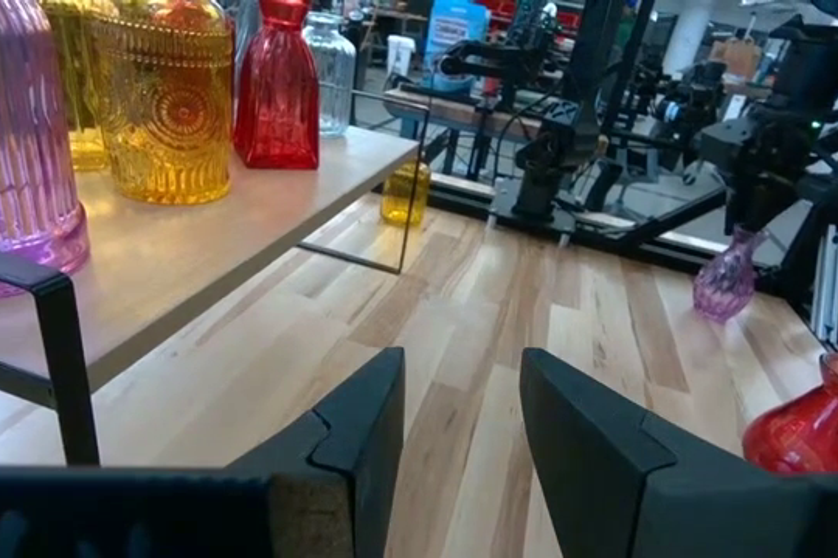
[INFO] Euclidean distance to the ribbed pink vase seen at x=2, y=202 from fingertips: 17.0 centimeters
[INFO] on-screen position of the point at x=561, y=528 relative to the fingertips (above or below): below
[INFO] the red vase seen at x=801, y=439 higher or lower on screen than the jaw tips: lower
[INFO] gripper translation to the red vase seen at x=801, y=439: 24.8 centimeters right, 16.2 centimeters down and 18.9 centimeters forward
